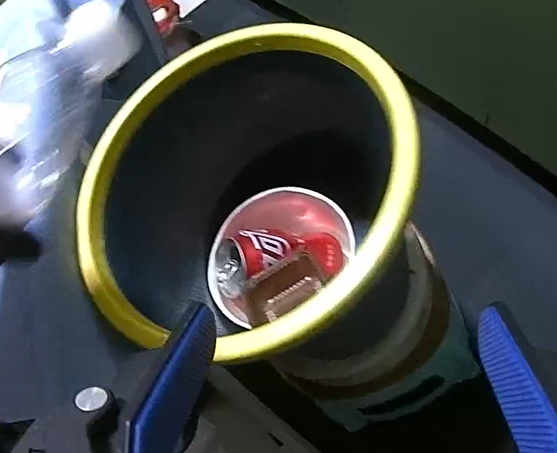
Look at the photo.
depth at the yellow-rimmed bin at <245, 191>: 0.413m.
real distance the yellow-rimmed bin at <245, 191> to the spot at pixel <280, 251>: 0.071m.
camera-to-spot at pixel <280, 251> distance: 0.377m.
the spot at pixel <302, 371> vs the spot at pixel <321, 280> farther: The spot at pixel <302, 371>.
